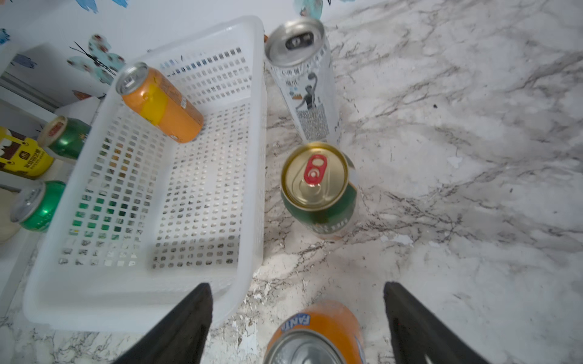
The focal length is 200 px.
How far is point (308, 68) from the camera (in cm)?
16.8
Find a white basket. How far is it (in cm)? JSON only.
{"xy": [156, 226], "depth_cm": 32.2}
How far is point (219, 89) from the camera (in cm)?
36.1
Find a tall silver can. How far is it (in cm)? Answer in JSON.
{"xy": [298, 56], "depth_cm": 16.8}
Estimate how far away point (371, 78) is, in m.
0.317
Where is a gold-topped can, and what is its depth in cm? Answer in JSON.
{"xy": [318, 172], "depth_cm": 15.7}
